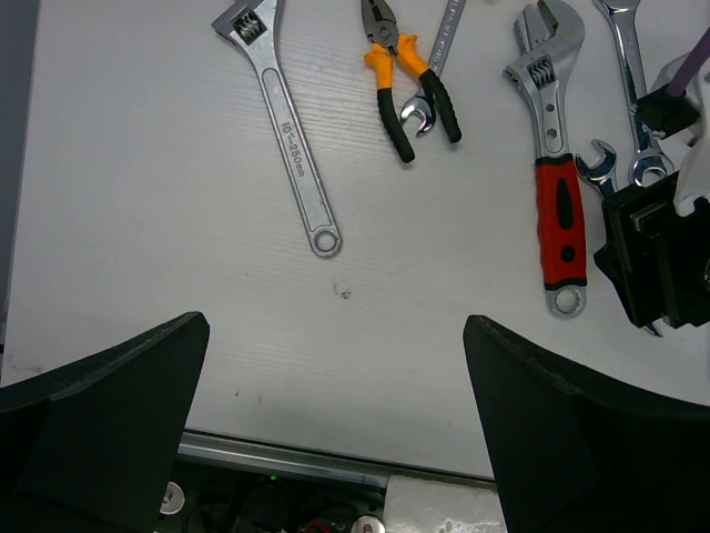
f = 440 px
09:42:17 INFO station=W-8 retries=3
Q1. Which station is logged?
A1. Station W-8

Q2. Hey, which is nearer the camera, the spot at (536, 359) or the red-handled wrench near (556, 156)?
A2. the spot at (536, 359)

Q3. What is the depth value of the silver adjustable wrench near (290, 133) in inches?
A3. 13.7 in

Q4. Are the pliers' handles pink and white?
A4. No, orange and black.

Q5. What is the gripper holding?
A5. Nothing; the space between its black fingers is empty.

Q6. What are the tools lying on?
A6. They are lying on a white tabletop.

